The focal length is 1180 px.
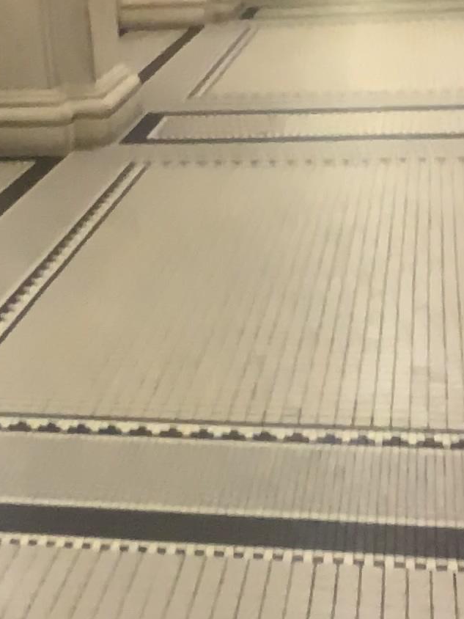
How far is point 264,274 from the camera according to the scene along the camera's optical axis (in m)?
3.86

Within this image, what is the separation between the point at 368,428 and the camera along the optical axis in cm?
285

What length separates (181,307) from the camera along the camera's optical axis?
142 inches

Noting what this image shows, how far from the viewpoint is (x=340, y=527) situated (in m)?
2.44

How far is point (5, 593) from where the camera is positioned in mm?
2255

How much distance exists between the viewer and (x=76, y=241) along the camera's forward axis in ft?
13.9

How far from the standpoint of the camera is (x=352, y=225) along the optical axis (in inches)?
170

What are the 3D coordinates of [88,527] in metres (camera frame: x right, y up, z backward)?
(-0.30, -0.46, -2.47)

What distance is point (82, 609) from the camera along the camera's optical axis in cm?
220

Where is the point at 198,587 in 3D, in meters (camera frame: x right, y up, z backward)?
(-0.07, -0.54, -2.25)

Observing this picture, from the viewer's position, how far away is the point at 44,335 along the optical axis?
3452 mm

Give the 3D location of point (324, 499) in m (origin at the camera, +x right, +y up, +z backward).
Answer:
(0.20, -0.41, -2.54)
